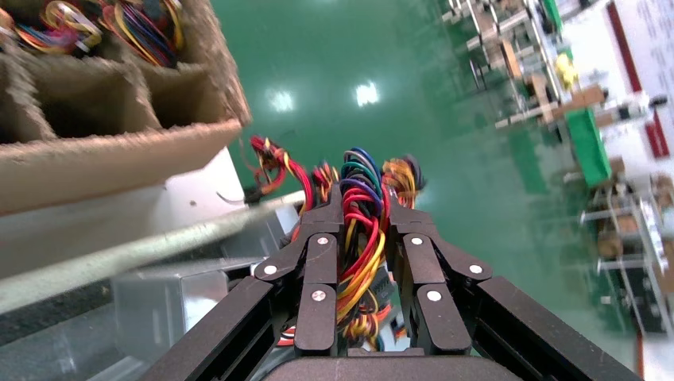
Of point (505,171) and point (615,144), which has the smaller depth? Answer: point (505,171)
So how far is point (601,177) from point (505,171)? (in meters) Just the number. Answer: 1.69
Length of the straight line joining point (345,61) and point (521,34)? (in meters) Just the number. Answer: 2.28
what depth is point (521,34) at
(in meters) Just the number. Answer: 3.62
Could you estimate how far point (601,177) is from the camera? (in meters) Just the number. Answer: 4.47
